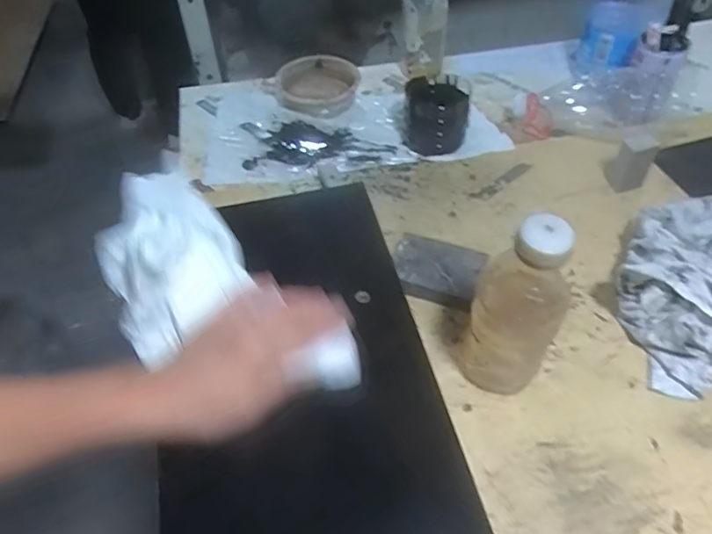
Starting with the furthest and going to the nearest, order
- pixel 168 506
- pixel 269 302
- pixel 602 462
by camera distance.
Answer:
1. pixel 602 462
2. pixel 269 302
3. pixel 168 506

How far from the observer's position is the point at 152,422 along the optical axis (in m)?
0.39

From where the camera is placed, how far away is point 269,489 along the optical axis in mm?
433

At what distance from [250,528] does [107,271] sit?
0.23 m

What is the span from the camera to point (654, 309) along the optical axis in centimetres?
57.3

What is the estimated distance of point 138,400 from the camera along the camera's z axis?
38.8 cm

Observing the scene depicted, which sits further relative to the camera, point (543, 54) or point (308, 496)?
point (543, 54)

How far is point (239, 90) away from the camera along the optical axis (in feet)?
3.03

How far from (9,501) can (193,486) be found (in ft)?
3.78

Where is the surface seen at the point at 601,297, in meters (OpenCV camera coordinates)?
(0.271, 0.033, 0.631)

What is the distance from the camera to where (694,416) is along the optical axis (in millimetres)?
534

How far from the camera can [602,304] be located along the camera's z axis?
2.044 ft

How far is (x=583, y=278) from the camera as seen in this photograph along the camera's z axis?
0.64 m

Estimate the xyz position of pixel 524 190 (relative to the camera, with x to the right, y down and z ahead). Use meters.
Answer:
(0.217, -0.099, 0.738)

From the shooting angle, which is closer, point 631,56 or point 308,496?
point 308,496

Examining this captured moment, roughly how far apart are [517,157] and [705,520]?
47.8 cm

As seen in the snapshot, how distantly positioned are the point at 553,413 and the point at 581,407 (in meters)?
0.03

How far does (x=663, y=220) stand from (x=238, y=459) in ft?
1.72

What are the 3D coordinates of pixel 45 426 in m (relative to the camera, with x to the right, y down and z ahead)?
(-0.195, 0.100, 0.359)

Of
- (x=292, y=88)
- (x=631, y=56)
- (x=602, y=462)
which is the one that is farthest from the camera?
(x=292, y=88)

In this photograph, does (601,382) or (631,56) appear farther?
(631,56)

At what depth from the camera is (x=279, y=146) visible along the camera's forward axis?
0.83m

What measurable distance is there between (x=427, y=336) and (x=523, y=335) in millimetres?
144
